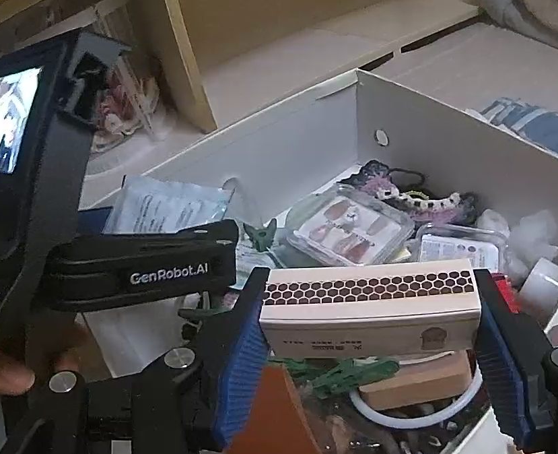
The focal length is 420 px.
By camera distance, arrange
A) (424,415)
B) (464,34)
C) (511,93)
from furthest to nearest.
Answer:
(464,34) → (511,93) → (424,415)

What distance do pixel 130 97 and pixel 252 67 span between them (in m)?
0.257

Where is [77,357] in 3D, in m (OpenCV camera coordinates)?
(-0.079, 0.051, 0.143)

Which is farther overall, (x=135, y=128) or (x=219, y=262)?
(x=135, y=128)

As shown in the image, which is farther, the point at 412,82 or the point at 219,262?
the point at 412,82

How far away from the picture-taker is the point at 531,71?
1.809 feet

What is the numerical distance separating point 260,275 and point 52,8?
0.483 metres

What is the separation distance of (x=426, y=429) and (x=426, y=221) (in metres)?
0.191

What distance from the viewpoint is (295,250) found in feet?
1.044

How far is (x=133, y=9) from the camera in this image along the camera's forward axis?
19.17 inches

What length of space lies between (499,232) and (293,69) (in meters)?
0.453

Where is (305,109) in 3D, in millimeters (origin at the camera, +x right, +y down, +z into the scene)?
(22, -103, 360)

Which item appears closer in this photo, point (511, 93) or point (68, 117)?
point (68, 117)

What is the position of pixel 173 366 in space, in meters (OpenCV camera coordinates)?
(-0.023, 0.029, 0.082)

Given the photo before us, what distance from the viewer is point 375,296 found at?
3.94 inches

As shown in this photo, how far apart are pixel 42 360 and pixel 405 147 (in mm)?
349

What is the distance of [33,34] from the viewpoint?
0.413 m

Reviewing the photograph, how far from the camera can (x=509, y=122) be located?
1.471ft

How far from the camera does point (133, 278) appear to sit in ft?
0.490

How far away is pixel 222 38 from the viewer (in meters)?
0.730

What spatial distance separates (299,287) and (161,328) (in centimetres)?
21.4

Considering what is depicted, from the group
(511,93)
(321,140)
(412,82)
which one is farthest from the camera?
(412,82)

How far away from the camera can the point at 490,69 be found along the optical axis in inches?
22.51
